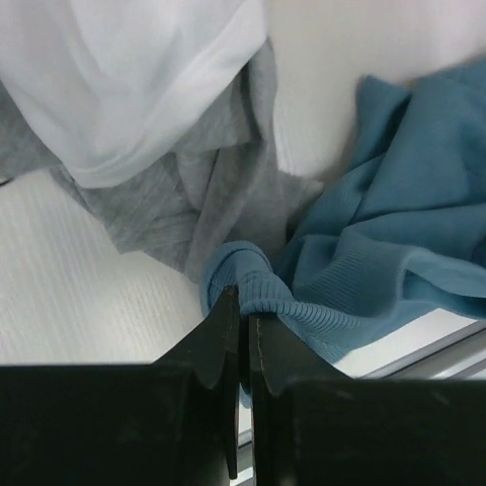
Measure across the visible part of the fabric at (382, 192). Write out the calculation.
Physical size ≈ 15.4 cm
Edge pixels: (360, 88), (409, 320)
Size in the image = sqrt((409 - 360)^2 + (320 - 88)^2) = 237 px
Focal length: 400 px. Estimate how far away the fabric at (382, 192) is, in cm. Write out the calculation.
Distance = focal length * physical size / size in the image = 400 * 15.4 / 237 = 26.0 cm
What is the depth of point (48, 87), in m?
0.11
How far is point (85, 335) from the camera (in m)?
0.23
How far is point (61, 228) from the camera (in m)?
0.22
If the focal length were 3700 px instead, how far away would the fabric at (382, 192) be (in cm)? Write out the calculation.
Distance = focal length * physical size / size in the image = 3700 * 15.4 / 237 = 240.4 cm
